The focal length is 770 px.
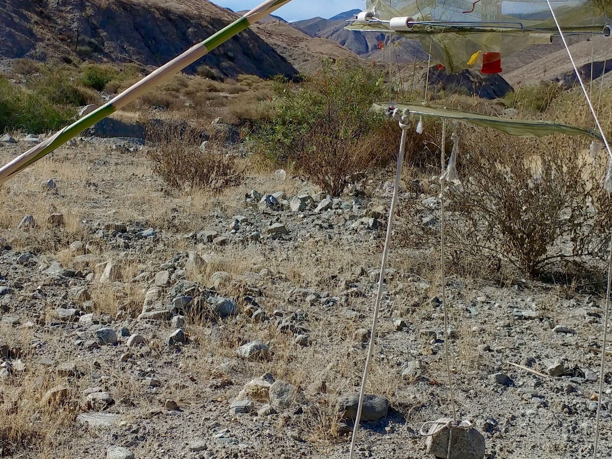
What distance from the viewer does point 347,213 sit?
8385mm

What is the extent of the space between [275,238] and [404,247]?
1.26 m

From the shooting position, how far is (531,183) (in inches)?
253

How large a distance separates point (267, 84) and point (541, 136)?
28.4 metres

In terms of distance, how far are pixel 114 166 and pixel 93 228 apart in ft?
15.5

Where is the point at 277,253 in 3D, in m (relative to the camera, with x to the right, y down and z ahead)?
(-0.25, 0.20, 6.72)

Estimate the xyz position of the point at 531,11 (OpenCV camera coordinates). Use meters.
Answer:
(1.06, -1.04, 3.69)

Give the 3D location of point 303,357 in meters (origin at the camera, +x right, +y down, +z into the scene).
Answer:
(-0.02, 0.73, 4.48)

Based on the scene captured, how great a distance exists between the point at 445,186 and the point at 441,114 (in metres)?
2.97

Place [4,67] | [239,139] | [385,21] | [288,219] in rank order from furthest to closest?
[4,67]
[239,139]
[288,219]
[385,21]

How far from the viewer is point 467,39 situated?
377 centimetres

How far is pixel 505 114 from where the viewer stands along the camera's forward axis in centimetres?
1140

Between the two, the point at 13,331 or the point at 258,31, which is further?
the point at 258,31

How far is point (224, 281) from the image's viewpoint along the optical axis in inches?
220

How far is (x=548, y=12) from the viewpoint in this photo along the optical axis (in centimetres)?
367

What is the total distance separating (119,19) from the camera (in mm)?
45096

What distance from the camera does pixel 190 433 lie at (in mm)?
3462

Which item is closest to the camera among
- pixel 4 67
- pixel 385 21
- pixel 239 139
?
pixel 385 21

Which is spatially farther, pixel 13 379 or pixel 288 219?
pixel 288 219

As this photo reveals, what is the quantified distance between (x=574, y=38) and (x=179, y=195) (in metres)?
5.98

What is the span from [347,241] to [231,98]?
2212 cm

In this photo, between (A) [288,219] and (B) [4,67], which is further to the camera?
(B) [4,67]

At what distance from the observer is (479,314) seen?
557 centimetres
